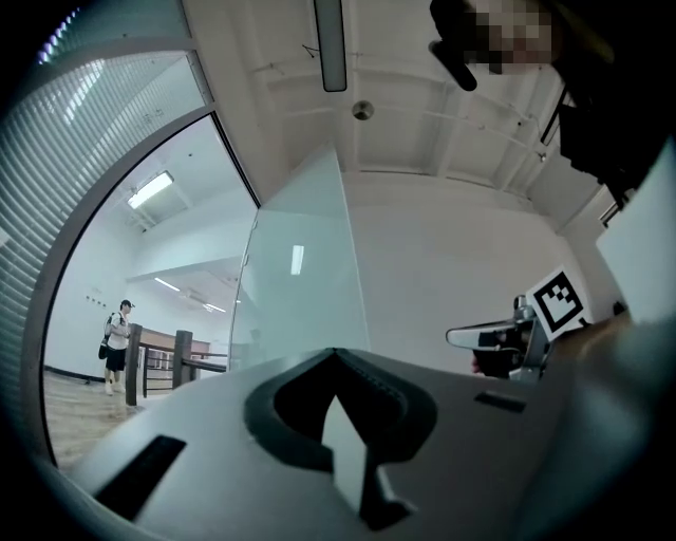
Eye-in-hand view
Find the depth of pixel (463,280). about 1.21 meters
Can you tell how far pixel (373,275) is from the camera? about 1.28 meters
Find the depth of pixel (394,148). about 2.01 meters
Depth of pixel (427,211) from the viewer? about 1.60 meters
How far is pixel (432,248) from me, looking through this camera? about 1.37 meters
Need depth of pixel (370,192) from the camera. about 2.01 meters
